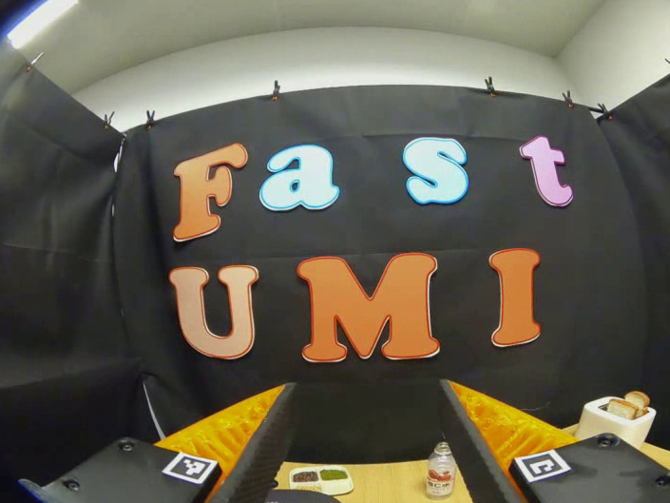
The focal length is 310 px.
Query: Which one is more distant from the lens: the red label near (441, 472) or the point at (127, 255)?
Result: That would be the point at (127, 255).
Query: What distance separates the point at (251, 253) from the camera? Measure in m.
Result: 0.826 meters from the camera.
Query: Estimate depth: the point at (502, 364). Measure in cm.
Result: About 64.6 centimeters from the camera.
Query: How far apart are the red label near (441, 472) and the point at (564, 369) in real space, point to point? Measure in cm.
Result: Around 43.8 centimeters.
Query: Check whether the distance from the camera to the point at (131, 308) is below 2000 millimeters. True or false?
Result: true
